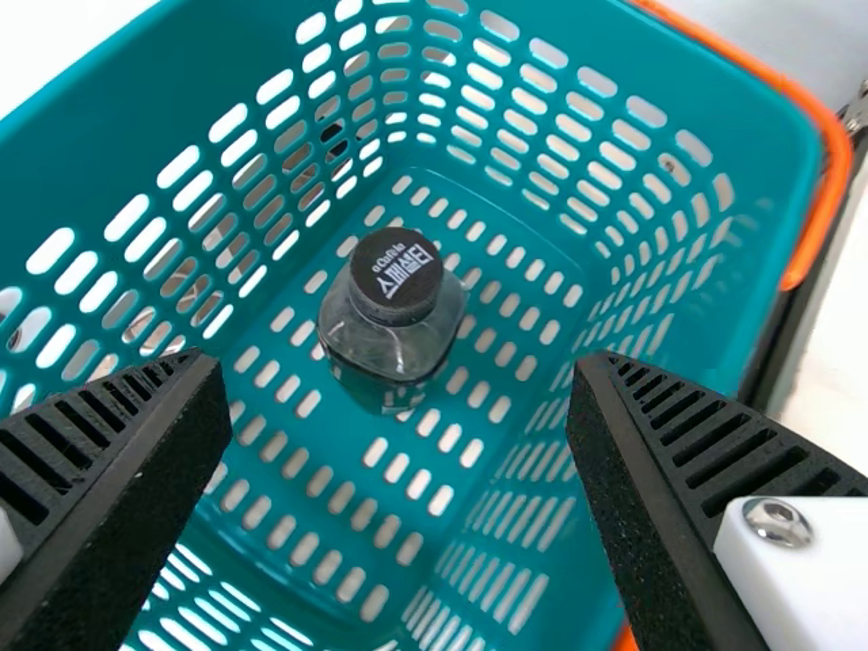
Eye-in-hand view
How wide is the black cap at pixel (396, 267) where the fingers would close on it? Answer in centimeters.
Side to side, the width of the black cap at pixel (396, 267) is about 3.7 centimeters.
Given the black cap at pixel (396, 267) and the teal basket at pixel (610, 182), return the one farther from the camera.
Of the black cap at pixel (396, 267) and the teal basket at pixel (610, 182), the one with the larger depth is the teal basket.
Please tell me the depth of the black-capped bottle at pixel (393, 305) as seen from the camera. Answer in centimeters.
Measured from the camera, the black-capped bottle at pixel (393, 305) is 21.2 centimeters away.
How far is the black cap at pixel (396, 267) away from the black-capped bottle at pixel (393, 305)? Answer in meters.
The actual distance between the black cap at pixel (396, 267) and the black-capped bottle at pixel (393, 305) is close to 0.017 meters.
